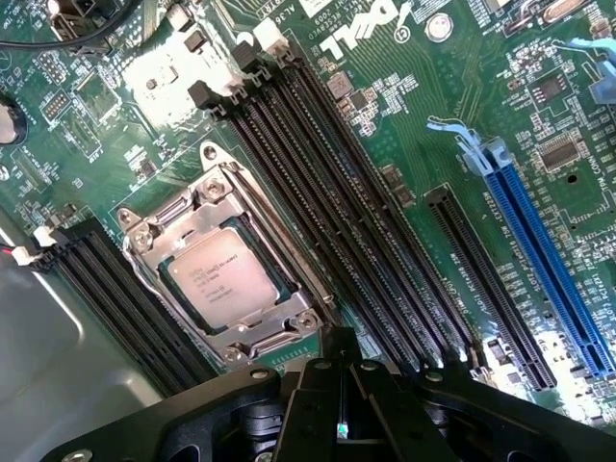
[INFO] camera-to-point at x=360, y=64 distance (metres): 0.13
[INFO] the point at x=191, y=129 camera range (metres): 0.15
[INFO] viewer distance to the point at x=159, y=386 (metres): 0.21
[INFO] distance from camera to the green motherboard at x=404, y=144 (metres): 0.14
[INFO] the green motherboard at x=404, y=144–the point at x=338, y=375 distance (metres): 0.08
